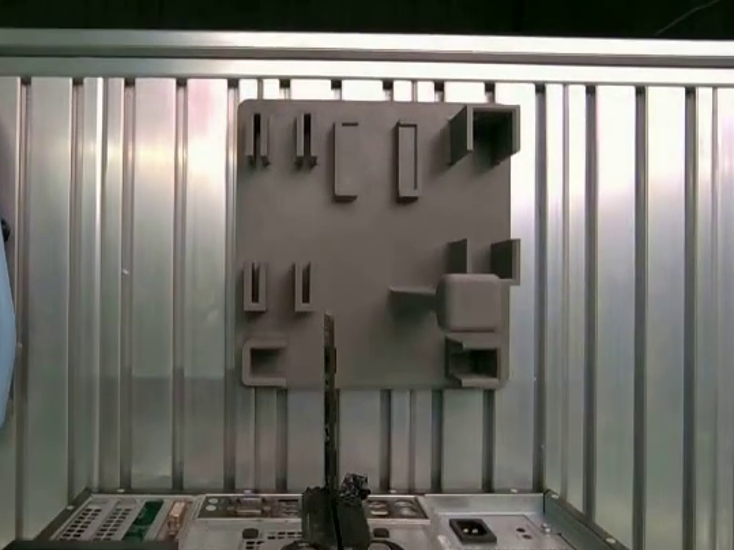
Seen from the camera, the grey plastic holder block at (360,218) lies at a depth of 40.7cm.
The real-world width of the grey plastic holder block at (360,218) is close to 20.1cm.
